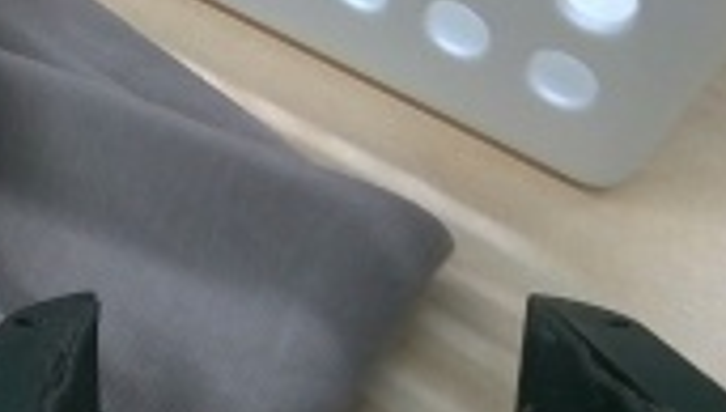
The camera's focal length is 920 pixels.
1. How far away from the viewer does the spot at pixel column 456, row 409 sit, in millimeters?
about 125 mm
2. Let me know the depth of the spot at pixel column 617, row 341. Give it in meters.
about 0.086 m
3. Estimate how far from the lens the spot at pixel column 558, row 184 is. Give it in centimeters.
about 14.3 cm
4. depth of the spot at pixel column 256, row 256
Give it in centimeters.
about 11.2 cm
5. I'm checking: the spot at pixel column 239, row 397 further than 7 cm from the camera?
yep
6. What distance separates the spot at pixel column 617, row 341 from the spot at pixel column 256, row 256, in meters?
about 0.044 m
